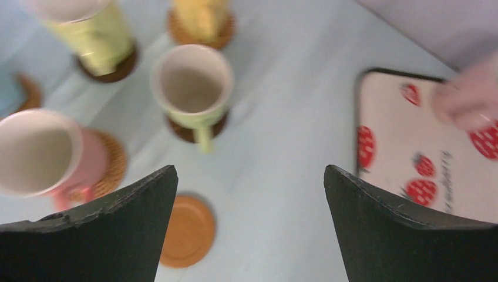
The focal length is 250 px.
### Where does the pink cup at (54, 160) sit, left or right, with respect to the gripper?
left

### Is the light blue cup at (13, 95) left or right of the gripper, and by how much? (Unit: cm) A rough figure will do.
left: 31

### Estimate how much forward motion is left before the fingertips come level with the pink cup at (54, 160). (Unit: cm) A rough figure will do.
9

### Given the gripper's current pointing direction, how far ahead of the fingertips is the light blue cup at (13, 95)? (Unit: cm) A rough figure will do.
17

